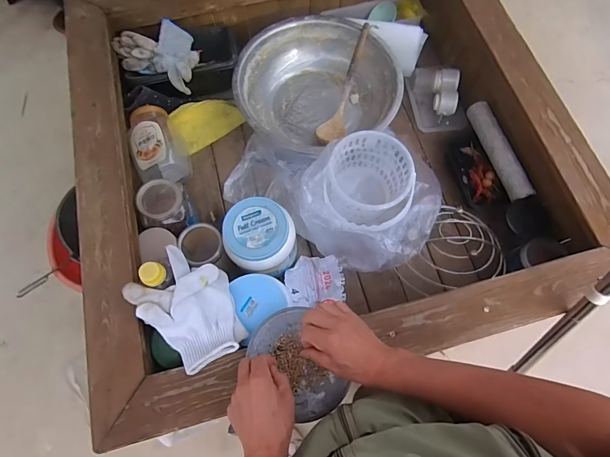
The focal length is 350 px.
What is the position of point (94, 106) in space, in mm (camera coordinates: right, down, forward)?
(-396, -231, 660)

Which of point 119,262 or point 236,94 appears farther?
point 236,94

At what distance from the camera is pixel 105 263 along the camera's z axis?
1.861ft

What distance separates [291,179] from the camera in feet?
2.522

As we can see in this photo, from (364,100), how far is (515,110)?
35.6 cm

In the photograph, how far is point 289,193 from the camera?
0.777m

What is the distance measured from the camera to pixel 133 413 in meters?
0.500

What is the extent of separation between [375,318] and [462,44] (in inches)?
27.74

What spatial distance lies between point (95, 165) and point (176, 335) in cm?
34.1

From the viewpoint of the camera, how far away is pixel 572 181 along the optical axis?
2.056 feet

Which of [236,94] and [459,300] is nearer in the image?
[459,300]

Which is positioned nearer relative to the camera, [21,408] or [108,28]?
[108,28]

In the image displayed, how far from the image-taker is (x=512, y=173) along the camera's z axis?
74.7cm

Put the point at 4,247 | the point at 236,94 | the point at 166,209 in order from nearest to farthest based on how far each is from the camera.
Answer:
1. the point at 166,209
2. the point at 236,94
3. the point at 4,247

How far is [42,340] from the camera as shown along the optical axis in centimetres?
116.9

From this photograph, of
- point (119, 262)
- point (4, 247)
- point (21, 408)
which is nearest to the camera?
point (119, 262)

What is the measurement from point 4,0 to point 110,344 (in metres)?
2.072

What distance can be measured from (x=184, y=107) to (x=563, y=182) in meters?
0.823

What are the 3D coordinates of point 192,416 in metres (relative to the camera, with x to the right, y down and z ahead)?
(-0.161, 0.269, 0.500)

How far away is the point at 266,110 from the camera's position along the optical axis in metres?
0.890

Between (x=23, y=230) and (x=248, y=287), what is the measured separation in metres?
1.322

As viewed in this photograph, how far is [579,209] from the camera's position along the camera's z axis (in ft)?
2.005

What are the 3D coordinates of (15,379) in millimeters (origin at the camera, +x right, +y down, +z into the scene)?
(-933, 487, 1128)
